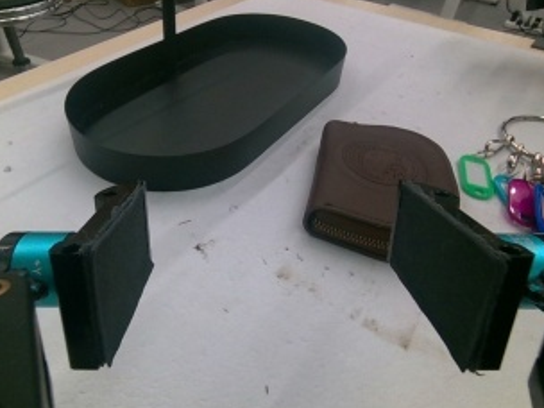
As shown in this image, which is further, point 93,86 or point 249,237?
point 93,86

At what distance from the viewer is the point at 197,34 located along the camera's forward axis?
40.1 centimetres

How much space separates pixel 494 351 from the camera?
0.257 ft

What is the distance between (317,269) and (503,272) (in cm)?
15.5

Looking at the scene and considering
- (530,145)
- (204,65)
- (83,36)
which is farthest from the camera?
(83,36)

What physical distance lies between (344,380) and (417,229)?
109mm

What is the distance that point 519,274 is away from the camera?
7.3 centimetres

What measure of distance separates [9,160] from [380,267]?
26.4cm

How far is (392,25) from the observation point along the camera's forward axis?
0.537 meters

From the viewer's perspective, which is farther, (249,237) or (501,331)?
(249,237)

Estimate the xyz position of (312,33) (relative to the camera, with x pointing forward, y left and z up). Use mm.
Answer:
(431, -43, 188)

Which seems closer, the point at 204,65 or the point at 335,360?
the point at 335,360

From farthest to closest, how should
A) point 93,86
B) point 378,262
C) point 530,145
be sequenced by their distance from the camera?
1. point 530,145
2. point 93,86
3. point 378,262

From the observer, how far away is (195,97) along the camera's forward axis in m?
0.351

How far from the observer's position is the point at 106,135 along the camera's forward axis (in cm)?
29.5

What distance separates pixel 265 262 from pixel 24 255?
0.158m

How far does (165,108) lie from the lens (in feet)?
1.089

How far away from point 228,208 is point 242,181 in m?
0.029

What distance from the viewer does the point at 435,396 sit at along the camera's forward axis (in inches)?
7.13

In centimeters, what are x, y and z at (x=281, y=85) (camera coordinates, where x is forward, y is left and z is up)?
(38.4, -0.9, 11.7)

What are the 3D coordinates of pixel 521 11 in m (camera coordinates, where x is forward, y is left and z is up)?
(2.488, -1.508, 1.171)

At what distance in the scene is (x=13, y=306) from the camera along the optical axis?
59mm

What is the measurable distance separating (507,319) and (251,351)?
0.131 m
